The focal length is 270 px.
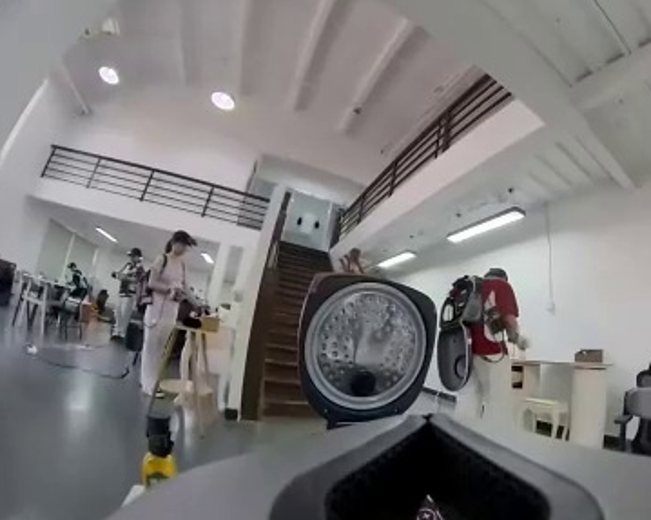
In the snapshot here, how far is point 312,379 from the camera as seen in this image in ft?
1.503

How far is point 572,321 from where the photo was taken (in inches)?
72.32

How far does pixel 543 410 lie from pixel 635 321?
44.38 inches

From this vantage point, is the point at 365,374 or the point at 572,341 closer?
the point at 365,374

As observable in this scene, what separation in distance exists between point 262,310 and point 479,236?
3.057 metres

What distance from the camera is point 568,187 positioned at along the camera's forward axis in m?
2.066

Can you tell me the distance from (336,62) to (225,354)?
19.864 ft

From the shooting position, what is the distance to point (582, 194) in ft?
6.435

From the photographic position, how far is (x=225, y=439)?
5.840 feet

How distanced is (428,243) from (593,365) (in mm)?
3445

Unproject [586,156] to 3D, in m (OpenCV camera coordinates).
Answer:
(2.238, -1.026, 1.628)

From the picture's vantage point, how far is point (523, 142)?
62.41 inches

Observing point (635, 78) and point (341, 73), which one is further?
point (341, 73)

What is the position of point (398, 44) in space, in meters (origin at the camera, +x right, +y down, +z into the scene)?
(1.080, -4.249, 4.503)

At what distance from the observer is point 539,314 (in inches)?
88.03

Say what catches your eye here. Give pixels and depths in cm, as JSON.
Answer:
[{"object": "raised lid", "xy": [367, 346], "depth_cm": 49.1}]

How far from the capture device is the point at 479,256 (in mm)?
3415

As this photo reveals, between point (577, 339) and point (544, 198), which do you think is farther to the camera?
point (544, 198)
